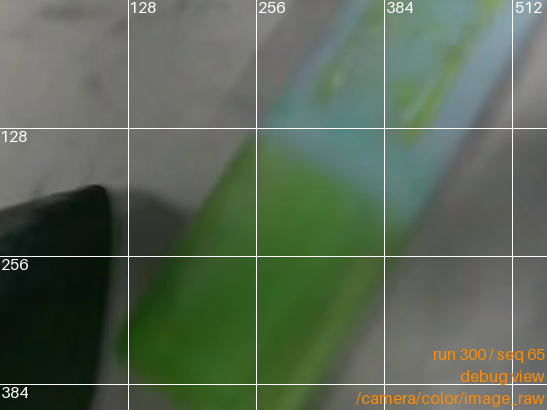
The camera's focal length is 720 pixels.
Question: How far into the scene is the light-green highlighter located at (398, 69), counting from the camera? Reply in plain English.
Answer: About 9.4 centimetres.

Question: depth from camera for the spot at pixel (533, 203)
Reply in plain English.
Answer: It's roughly 9.9 centimetres from the lens.

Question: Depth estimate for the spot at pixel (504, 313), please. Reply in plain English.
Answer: About 9.6 centimetres from the camera.

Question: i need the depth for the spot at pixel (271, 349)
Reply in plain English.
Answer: Depth: 9.0 centimetres.

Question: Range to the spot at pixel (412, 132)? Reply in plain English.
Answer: 9.4 centimetres.

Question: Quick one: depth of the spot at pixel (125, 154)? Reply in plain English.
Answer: Looks like 10.7 centimetres.

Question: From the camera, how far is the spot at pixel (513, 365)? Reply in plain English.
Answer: 9.5 centimetres, roughly.

